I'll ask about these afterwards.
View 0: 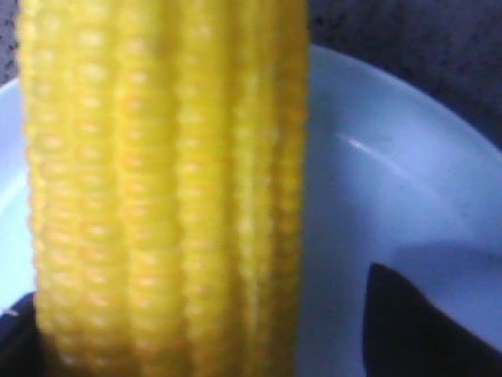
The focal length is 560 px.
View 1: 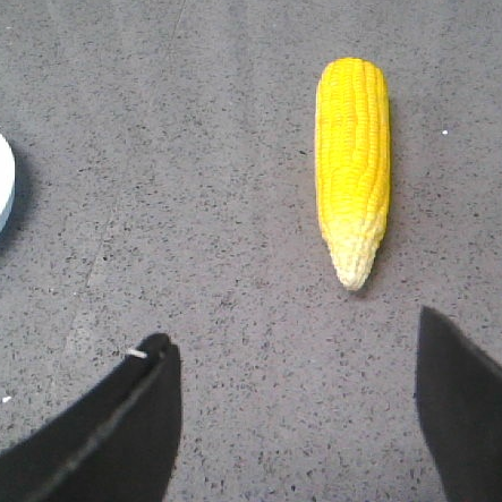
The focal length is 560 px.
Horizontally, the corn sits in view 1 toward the right.
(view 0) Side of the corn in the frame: left.
